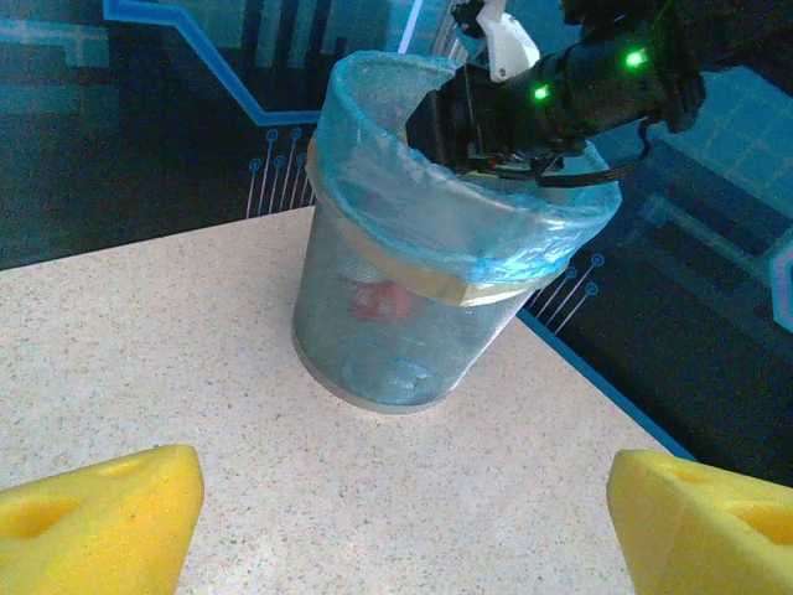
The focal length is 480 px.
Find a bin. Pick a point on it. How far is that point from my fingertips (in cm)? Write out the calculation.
Where the fingertips would meet: at (403, 474), depth ≈ 9.3 cm
Bin: at (425, 257), depth ≈ 34.8 cm
Forward = object depth - fingertip depth = 34.8 - 9.3 = 25.5 cm
Right of the fingertips ≈ 2.0 cm
Down from the fingertips ≈ -6.3 cm
Total distance = sqrt(forward^2 + right^2 + down^2) = sqrt(25.5^2 + 2.0^2 + (-6.3)^2) = 26.3 cm
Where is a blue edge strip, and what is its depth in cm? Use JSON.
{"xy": [604, 389], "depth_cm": 67.2}
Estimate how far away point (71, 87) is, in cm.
41.9
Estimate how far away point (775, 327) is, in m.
0.539
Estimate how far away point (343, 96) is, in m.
0.343
